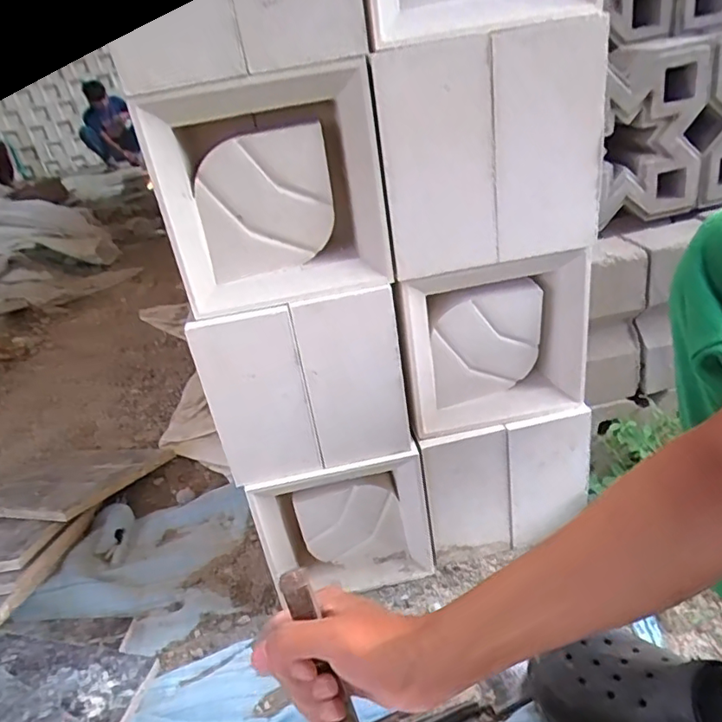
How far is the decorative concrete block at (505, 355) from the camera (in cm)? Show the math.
Opposite edges: (404, 360), (587, 327)
Real size ≈ 20.8 cm
Size in pixels = √((587 - 404)² + (360 - 327)²) = 186 px
Focal length ≈ 560 px
Distance from the camera = focal length × real size / size in pixels = 560 × 20.8 / 186 = 62.6 cm
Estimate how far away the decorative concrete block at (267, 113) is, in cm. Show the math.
Opposite edges: (157, 200), (379, 160)
Real size ≈ 21.2 cm
Size in pixels = √((379 - 157)² + (200 - 160)²) = 226 px
Distance from the camera = focal length × real size / size in pixels = 560 × 21.2 / 226 = 52.5 cm
